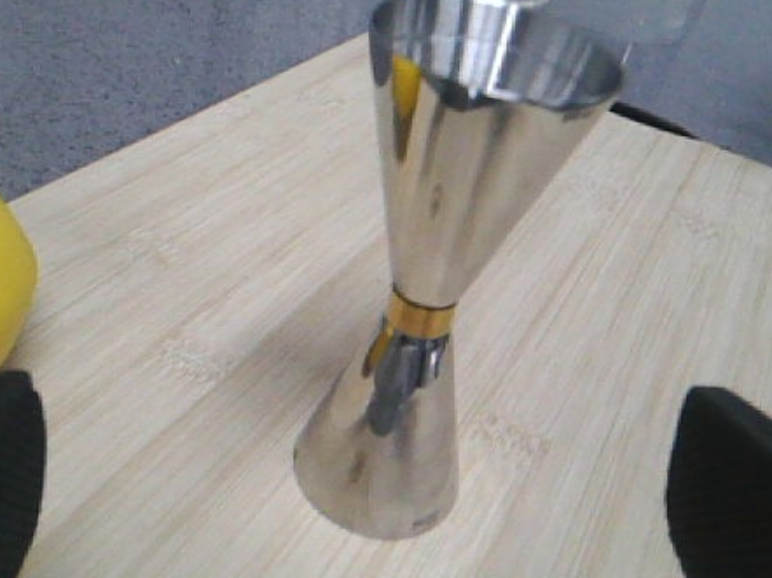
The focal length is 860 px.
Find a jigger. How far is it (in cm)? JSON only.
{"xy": [510, 110], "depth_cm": 14.1}
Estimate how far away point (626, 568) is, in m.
0.204
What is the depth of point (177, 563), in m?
0.184
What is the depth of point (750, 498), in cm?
9.7
